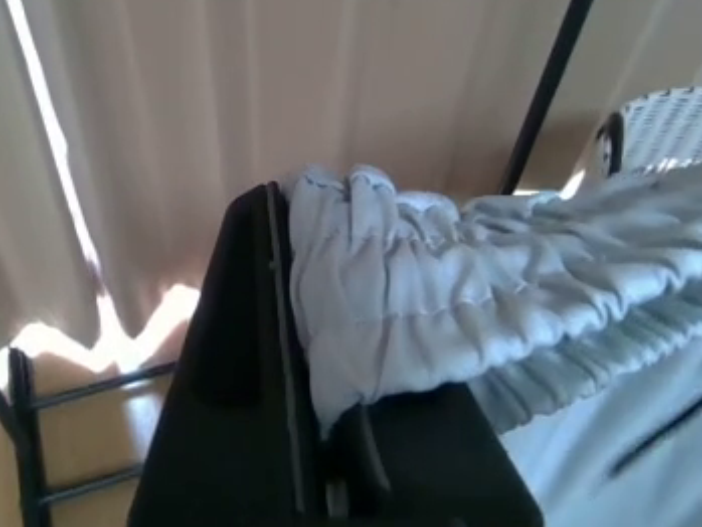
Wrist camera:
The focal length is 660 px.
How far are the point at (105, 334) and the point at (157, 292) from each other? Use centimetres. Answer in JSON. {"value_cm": 12}
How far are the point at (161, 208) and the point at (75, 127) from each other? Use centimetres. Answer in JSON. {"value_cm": 21}
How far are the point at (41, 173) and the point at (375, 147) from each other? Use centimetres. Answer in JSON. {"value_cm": 51}
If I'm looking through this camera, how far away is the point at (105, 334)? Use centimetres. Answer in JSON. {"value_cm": 109}
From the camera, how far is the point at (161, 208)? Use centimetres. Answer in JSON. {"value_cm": 96}
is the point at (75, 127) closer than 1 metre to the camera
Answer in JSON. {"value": true}
